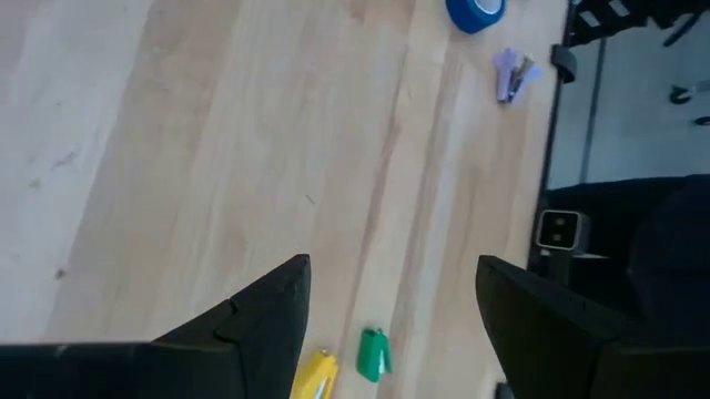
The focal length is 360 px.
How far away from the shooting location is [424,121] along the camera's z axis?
13.12 inches

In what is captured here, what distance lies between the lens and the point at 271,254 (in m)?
0.26

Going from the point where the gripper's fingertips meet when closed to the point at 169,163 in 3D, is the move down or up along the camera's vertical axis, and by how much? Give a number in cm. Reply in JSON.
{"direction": "up", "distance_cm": 4.4}

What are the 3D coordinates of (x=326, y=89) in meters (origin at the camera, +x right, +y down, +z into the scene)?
(-0.024, -0.089, 0.279)

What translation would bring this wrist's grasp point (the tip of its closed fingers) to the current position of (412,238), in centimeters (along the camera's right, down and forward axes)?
(3.9, 1.3, 21.7)

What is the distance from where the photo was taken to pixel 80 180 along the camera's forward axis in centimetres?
19.8

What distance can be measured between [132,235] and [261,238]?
78 millimetres

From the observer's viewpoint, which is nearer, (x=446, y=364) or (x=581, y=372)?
(x=581, y=372)

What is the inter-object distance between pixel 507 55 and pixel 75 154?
386 mm

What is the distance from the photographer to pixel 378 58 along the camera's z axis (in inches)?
12.04

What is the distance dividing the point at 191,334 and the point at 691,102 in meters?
4.00

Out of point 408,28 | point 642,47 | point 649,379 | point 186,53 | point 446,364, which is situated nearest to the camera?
point 649,379

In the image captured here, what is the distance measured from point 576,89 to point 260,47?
2328 millimetres

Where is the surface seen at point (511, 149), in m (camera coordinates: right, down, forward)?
(0.173, -0.061, 0.403)

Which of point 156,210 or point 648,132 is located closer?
point 156,210

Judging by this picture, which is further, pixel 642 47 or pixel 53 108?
pixel 642 47

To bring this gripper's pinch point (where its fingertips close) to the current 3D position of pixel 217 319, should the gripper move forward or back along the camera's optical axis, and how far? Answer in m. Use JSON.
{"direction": "back", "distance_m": 0.043}

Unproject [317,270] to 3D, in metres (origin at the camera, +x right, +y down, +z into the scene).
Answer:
(-0.031, 0.052, 0.276)

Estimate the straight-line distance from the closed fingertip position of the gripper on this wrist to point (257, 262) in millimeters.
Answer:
164

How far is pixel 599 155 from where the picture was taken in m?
2.22

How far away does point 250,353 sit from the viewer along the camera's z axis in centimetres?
6.3

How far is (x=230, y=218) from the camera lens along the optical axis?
0.24 metres

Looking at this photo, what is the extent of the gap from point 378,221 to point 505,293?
21.9cm

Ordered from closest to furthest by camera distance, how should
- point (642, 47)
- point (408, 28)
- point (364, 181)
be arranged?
1. point (364, 181)
2. point (408, 28)
3. point (642, 47)

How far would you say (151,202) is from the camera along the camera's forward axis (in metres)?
0.22

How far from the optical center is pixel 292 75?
265mm

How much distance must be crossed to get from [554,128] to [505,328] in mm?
437
